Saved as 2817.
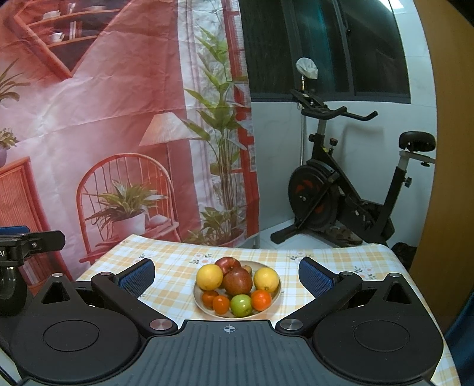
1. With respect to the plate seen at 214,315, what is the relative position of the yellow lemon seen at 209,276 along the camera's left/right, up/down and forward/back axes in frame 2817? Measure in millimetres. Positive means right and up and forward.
-12, 67, 46
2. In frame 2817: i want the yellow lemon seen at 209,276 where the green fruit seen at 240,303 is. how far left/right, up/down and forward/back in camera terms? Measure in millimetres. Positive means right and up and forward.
62, -43, -41
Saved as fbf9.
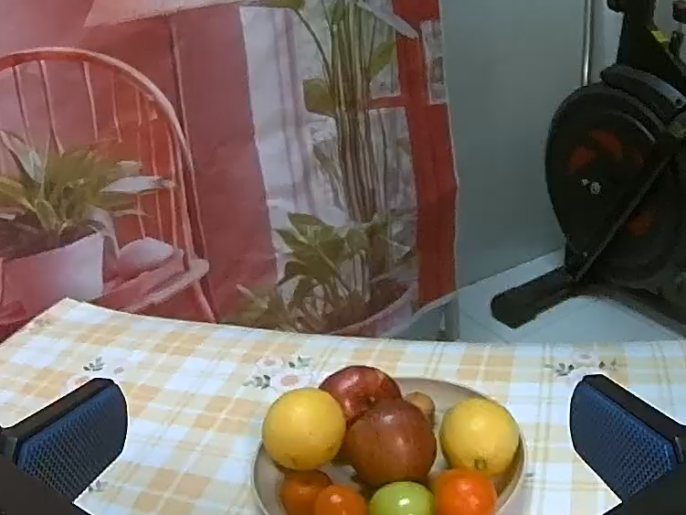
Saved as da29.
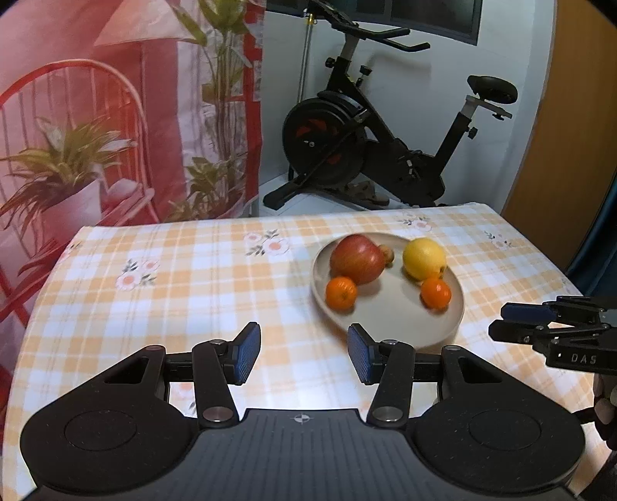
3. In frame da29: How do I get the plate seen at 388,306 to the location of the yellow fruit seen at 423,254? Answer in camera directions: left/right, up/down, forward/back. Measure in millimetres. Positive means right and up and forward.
48, 63, 6
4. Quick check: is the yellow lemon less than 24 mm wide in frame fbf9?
No.
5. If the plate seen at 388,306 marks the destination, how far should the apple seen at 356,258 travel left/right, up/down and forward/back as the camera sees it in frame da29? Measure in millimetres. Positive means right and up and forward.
43, -59, 13
